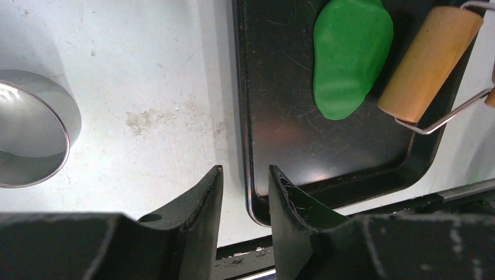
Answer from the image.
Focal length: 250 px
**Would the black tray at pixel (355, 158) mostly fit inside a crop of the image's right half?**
yes

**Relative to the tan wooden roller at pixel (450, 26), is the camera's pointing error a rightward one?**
no

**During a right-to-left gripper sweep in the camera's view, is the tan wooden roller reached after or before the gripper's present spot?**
before

